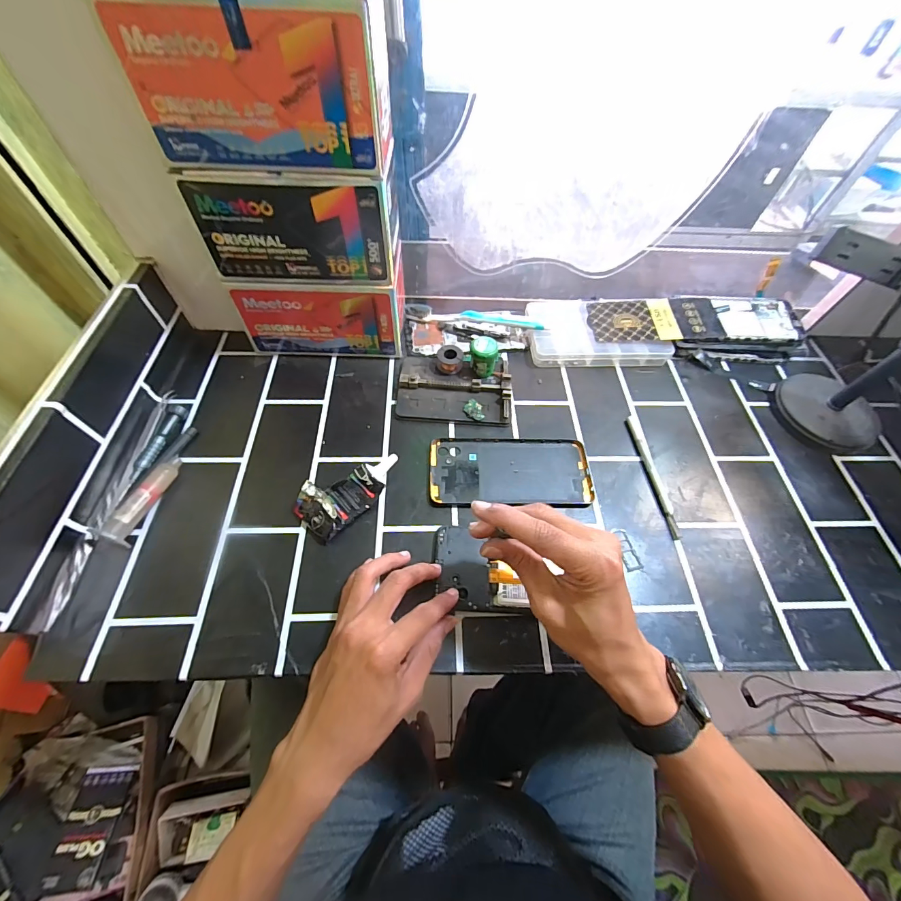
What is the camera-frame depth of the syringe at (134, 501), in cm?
35.2
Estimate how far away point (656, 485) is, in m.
0.401
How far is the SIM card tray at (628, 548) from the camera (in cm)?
36.1
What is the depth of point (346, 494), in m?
0.353
